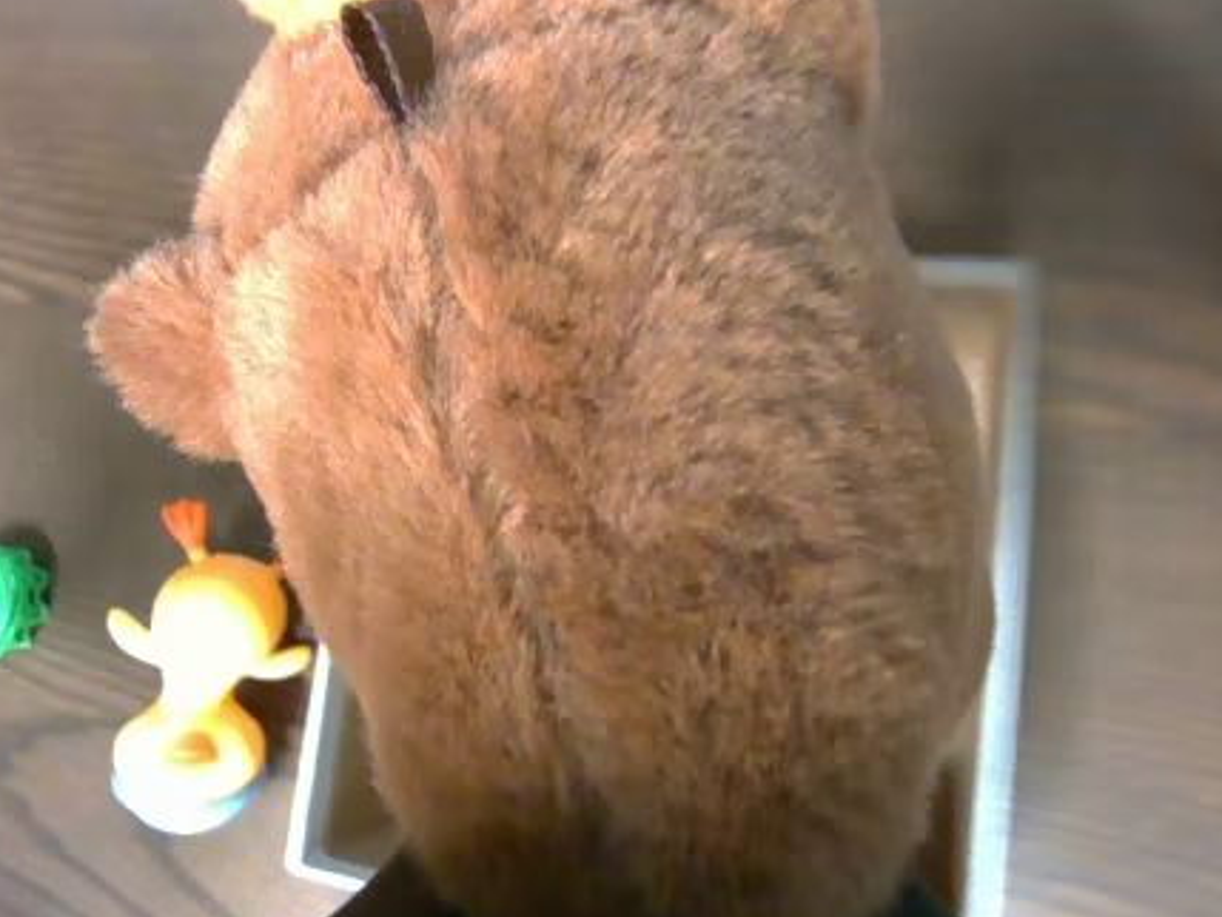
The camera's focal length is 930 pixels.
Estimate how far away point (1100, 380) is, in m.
0.32
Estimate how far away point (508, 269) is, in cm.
7.4
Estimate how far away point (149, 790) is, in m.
0.33
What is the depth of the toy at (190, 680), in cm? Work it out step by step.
Real size ≈ 10.0 cm
Edge pixels: (133, 812), (244, 556)
Size in pixels = sqrt((244 - 133)^2 + (812 - 556)^2) = 279 px
Distance = focal length * real size / size in pixels = 930 * 10.0 / 279 = 33.3 cm
